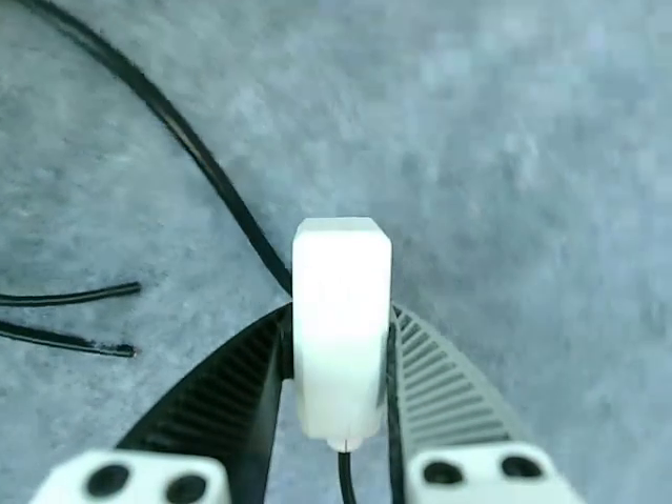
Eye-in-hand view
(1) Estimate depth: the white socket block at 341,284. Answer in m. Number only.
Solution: 0.102
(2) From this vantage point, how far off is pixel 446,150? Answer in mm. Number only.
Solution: 127
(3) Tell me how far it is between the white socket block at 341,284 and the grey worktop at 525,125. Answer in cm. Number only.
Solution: 6.6
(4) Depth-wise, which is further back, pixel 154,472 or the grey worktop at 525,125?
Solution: grey worktop at 525,125
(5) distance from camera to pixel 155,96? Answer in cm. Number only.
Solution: 12.1
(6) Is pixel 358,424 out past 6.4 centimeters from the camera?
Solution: yes
